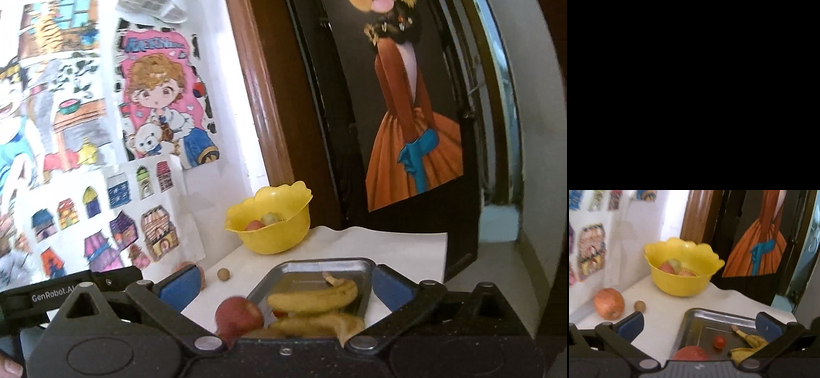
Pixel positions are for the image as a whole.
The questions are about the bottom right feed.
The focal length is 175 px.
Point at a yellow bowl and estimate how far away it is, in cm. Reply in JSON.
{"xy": [683, 282], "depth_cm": 42.0}
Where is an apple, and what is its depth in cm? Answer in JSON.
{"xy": [609, 303], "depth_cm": 29.9}
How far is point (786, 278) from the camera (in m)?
2.259
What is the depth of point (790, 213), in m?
1.077
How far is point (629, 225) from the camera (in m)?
0.393
